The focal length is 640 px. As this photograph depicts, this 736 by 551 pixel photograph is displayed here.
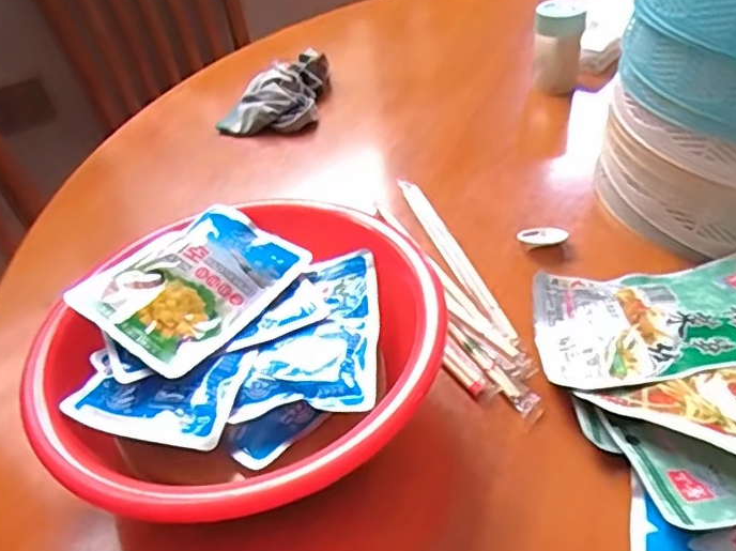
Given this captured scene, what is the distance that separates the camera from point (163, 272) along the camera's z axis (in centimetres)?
39.3

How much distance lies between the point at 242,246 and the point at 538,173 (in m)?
0.299

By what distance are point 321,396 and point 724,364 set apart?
0.218m

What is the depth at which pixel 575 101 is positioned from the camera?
695 mm

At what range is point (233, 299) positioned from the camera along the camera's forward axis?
39.0 centimetres

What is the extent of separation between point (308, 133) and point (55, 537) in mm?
461

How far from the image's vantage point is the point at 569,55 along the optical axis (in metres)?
0.666

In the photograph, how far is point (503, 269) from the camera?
0.475 m

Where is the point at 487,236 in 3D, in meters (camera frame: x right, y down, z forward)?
(0.093, -0.030, 0.509)

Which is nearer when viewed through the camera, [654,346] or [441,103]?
[654,346]

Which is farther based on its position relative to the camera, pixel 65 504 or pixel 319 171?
pixel 319 171

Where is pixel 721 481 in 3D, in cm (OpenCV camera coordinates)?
(17.3, 10.1, 31.9)

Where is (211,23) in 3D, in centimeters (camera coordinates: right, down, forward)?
(-34.5, -55.5, 141.0)

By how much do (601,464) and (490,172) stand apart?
12.22 inches

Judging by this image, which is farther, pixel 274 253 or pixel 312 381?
pixel 274 253

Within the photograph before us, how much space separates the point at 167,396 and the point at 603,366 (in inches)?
9.81

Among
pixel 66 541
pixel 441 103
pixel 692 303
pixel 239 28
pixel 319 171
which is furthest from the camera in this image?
pixel 239 28

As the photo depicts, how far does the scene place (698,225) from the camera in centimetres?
45.1

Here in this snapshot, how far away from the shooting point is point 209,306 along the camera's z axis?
38.3 centimetres

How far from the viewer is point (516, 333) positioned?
42.1 cm

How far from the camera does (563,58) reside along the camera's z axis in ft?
2.190

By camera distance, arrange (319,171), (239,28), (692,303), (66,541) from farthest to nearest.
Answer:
1. (239,28)
2. (319,171)
3. (692,303)
4. (66,541)

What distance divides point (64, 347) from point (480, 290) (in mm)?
270
